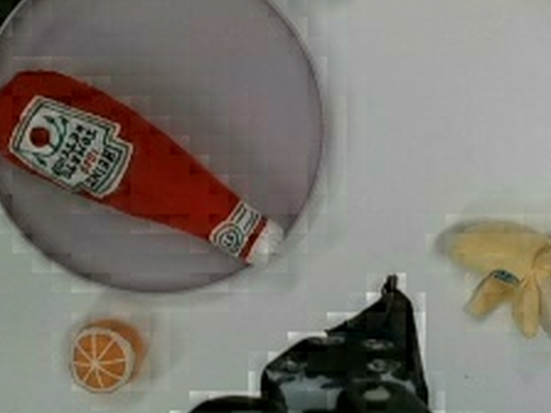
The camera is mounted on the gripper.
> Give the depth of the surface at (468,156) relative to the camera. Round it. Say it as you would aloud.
fifty-seven centimetres
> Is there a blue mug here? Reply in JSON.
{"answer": "no"}
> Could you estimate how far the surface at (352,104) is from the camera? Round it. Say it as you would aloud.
fifty-eight centimetres
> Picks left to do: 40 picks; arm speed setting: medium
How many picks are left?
40 picks
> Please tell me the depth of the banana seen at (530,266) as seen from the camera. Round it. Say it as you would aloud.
fifty-five centimetres
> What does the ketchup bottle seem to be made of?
Plush fabric
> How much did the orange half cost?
I can't tell its price from a photo.
